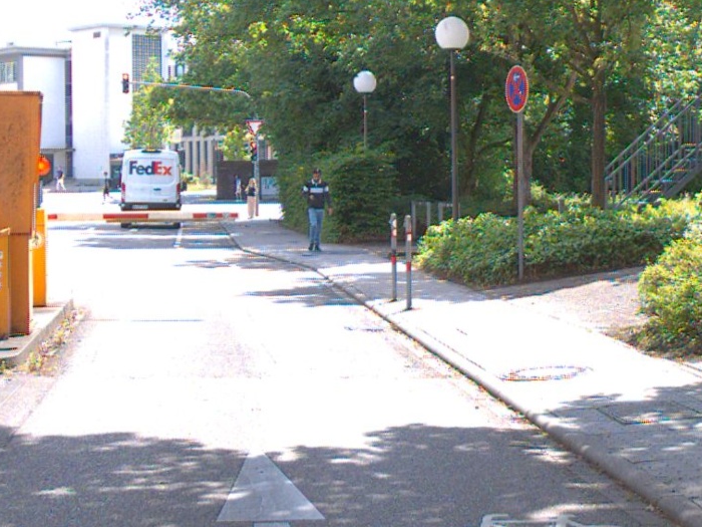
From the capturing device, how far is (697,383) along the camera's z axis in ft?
37.2

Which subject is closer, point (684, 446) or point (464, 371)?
point (684, 446)

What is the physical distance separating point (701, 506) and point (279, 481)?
83.3 inches

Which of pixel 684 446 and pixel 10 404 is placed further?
pixel 10 404

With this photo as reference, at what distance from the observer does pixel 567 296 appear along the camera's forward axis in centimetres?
1910

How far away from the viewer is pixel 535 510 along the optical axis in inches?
293

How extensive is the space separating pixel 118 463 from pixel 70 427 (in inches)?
48.1

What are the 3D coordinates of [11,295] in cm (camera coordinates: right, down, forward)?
(-296, 26, 1428)

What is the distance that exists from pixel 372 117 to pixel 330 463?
36019 millimetres

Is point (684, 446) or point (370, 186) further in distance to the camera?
point (370, 186)

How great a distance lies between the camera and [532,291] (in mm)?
20482

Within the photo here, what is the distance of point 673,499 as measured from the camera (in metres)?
7.51

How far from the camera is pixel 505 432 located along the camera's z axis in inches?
383

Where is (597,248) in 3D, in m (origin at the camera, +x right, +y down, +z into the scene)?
(3.31, -0.19, 21.68)

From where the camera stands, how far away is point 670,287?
13.5 metres

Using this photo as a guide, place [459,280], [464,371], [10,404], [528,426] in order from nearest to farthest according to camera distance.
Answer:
[528,426], [10,404], [464,371], [459,280]

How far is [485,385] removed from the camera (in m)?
12.1

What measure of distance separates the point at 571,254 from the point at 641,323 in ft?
21.1

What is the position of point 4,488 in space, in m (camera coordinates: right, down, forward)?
(-1.67, 1.03, 7.97)

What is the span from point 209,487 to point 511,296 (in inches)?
490

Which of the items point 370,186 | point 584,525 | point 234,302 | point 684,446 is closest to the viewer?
point 584,525

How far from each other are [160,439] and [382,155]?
29.5 m

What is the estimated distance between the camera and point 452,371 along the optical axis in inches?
519
